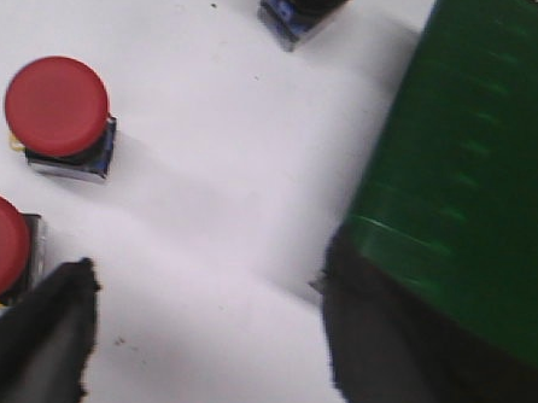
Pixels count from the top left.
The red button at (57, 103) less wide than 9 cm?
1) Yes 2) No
1)
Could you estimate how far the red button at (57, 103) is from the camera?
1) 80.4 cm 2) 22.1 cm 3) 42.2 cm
2)
